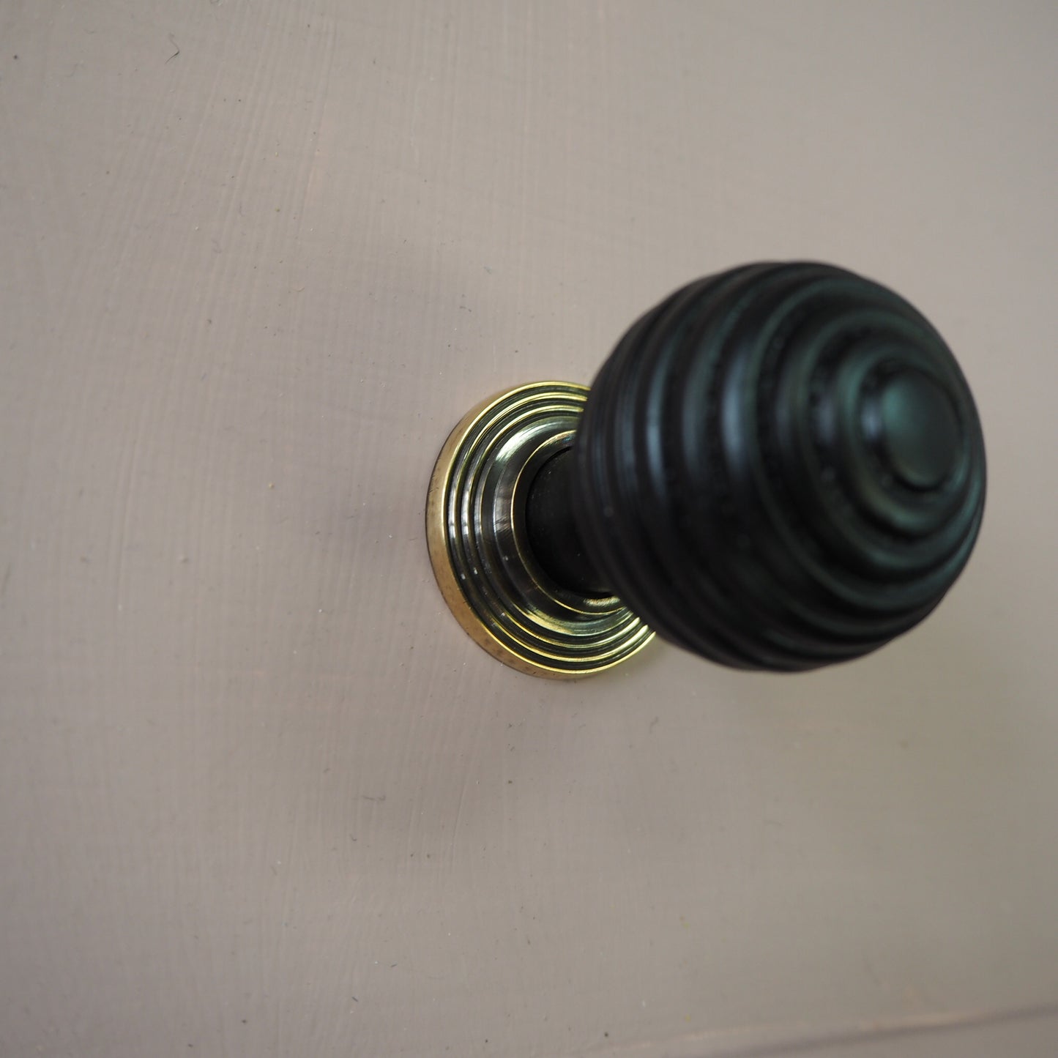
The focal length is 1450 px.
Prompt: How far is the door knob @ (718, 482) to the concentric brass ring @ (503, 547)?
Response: Roughly 3.6 inches in a straight line.

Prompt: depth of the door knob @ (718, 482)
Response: 8.0 inches or so.

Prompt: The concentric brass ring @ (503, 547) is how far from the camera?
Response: Approximately 11.3 inches.

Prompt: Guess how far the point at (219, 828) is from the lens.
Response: Close to 10.8 inches.

